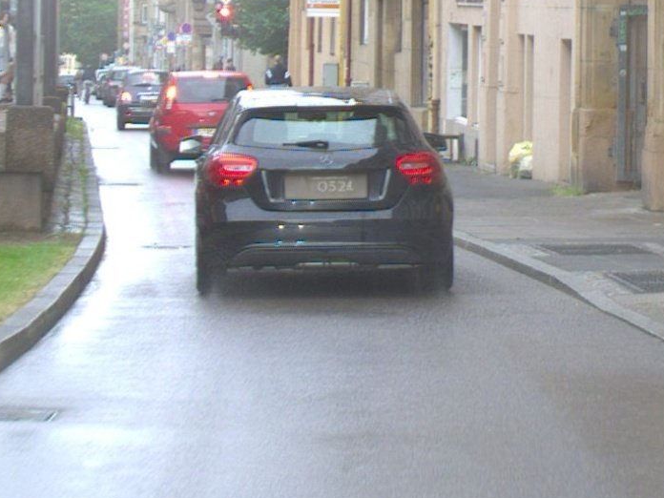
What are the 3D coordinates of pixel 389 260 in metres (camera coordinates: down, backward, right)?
(0.08, -21.52, 0.38)

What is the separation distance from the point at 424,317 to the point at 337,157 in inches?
48.2

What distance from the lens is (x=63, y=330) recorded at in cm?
1842

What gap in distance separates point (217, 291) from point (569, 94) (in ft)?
70.6

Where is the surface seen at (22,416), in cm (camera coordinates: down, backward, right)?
(74, -1460, -138)

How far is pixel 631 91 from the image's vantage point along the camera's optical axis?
3806 cm

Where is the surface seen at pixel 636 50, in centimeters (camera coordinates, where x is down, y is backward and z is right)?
(-229, -3798, 354)

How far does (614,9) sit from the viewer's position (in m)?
38.1

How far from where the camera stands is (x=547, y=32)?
45.4 m

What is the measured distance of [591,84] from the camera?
41474mm

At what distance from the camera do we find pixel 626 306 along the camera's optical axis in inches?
832

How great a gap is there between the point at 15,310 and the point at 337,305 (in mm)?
2757

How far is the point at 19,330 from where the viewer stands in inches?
725

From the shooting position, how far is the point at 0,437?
13.4 meters

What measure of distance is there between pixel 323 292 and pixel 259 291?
0.44 metres

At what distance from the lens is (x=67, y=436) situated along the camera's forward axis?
45.4 feet
